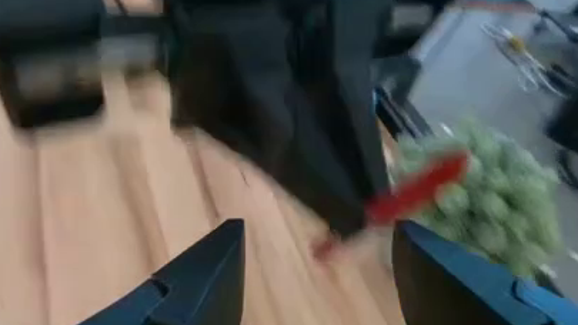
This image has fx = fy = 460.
Q1. For this photo, is the crayon located at (400, 201) or the surface at (367, 114) closer to the camera?
A1. crayon located at (400, 201)

Q2. For this photo, is the surface at (553, 27) or the surface at (86, 176) closer to the camera?
A2. surface at (86, 176)

Q3. For this photo, is the surface at (130, 42) or the surface at (56, 247) closer to the camera?
A3. surface at (130, 42)

